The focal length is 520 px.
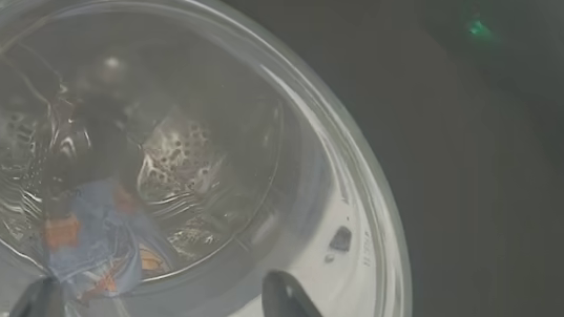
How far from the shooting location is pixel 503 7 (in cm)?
17.7

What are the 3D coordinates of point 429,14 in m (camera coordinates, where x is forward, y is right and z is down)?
(0.185, 0.047, -0.046)

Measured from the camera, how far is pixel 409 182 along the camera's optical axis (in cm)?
20.6

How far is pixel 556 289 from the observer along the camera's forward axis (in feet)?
0.628

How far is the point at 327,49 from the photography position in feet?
0.668

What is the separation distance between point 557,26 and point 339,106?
0.071 m

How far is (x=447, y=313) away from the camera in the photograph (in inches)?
8.27

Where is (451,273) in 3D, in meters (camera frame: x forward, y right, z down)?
(0.206, 0.064, 0.045)

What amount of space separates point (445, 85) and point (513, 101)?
2.1cm

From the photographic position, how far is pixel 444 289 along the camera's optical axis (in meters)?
0.209

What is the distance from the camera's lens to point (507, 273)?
0.647 feet

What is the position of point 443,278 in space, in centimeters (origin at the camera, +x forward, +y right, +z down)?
(20.8, 6.2, 4.7)

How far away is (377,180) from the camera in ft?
0.696

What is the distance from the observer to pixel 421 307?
8.47 inches
